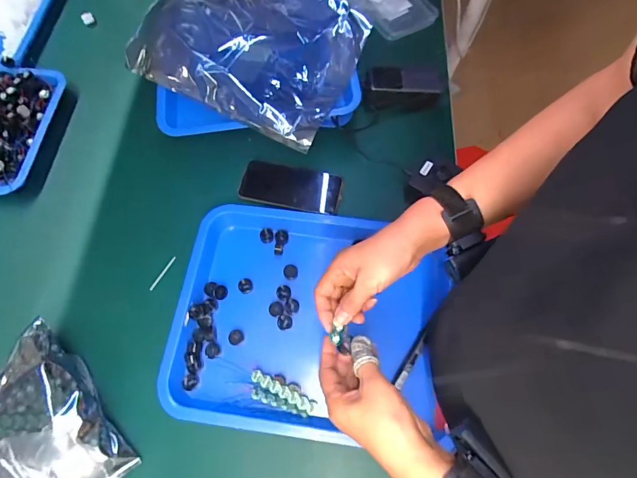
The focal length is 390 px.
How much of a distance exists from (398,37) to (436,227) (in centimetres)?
51.6

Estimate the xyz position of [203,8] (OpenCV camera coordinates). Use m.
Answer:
(-0.190, -0.381, 0.631)

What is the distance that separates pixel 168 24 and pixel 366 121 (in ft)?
1.22

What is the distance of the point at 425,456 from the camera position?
312 millimetres

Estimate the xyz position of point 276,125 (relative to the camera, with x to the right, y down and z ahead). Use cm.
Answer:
(-6.5, -17.5, 59.7)

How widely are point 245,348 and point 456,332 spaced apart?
0.988 feet

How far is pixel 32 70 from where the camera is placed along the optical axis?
67.2 centimetres

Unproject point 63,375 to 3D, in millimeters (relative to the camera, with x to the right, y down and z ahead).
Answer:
(-320, 171, 489)

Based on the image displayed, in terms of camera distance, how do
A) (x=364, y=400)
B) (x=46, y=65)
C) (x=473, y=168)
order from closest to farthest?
(x=364, y=400), (x=473, y=168), (x=46, y=65)

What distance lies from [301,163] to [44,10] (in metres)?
0.54

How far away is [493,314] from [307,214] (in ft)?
1.13

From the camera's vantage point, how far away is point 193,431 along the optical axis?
1.737ft

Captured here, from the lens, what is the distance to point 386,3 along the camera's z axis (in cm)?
76.3

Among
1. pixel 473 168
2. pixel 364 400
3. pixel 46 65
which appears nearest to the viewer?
pixel 364 400

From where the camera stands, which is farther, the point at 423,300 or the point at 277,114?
the point at 277,114

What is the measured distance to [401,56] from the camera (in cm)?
71.4

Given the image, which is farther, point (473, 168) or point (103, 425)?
point (103, 425)

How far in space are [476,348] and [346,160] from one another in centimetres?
40.4

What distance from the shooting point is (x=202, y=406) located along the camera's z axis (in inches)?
19.75

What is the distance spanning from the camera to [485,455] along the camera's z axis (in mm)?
330

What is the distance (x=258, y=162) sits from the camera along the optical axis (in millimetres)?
647

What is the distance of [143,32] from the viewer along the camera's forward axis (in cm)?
63.3
